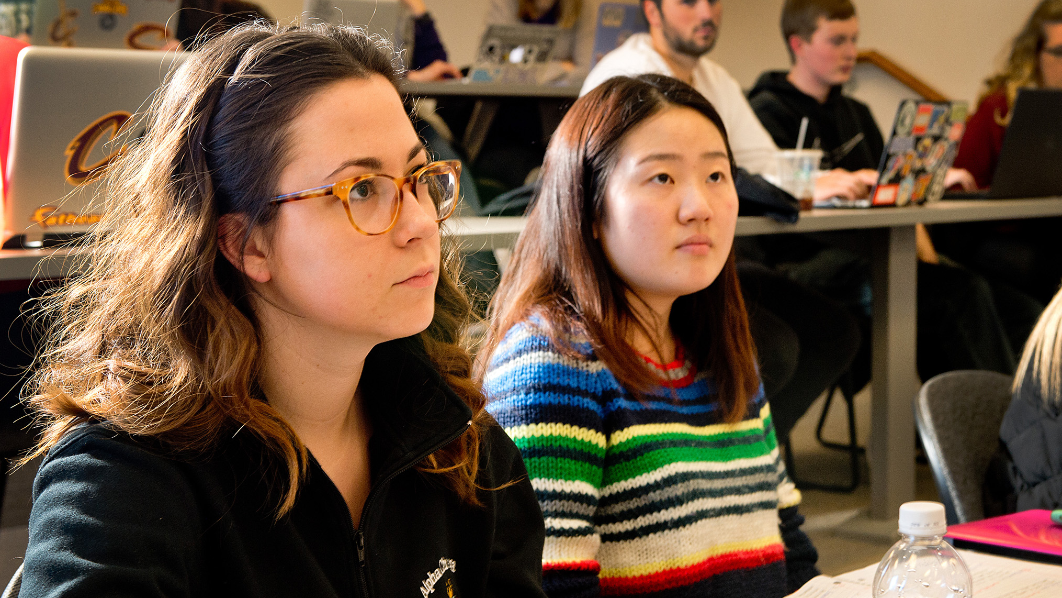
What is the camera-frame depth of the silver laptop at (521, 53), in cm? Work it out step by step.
Edge pixels: (472, 67), (563, 69)
Real size parallel to the image plane ≈ 32.7 cm
Size in the image = sqrt((563 - 472)^2 + (69 - 67)^2) = 91 px
Focal length ≈ 1150 px
Distance = focal length * real size / size in the image = 1150 * 32.7 / 91 = 413.2 cm
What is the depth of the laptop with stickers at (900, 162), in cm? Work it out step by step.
Edge pixels: (816, 206), (965, 102)
Real size parallel to the image plane ≈ 46.8 cm
Size in the image = sqrt((965 - 816)^2 + (206 - 102)^2) = 182 px
Distance = focal length * real size / size in the image = 1150 * 46.8 / 182 = 295.7 cm
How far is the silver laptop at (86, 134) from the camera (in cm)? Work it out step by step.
Edge pixels: (87, 47), (87, 231)
Real size parallel to the image plane ≈ 29.4 cm
Size in the image = 231 - 47 = 184 px
Distance = focal length * real size / size in the image = 1150 * 29.4 / 184 = 183.8 cm
